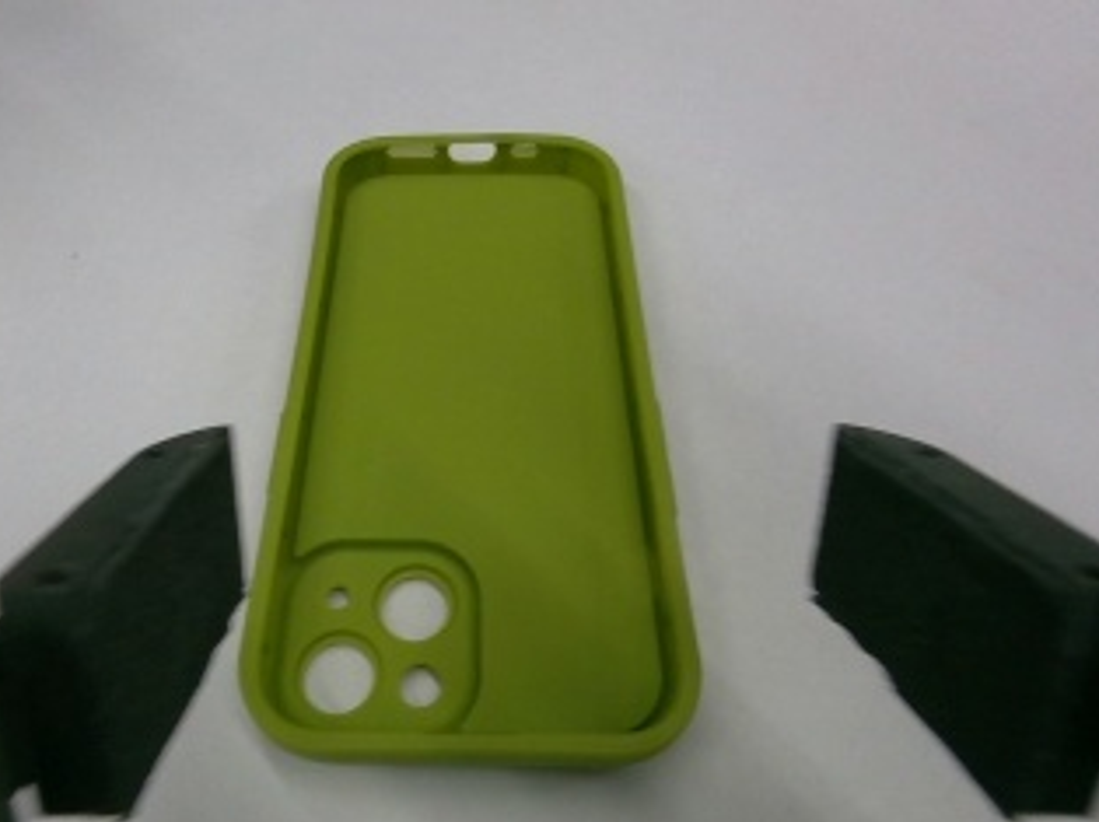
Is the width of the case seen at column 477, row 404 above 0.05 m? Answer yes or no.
Yes.
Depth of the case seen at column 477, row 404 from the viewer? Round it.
Approx. 17 cm.
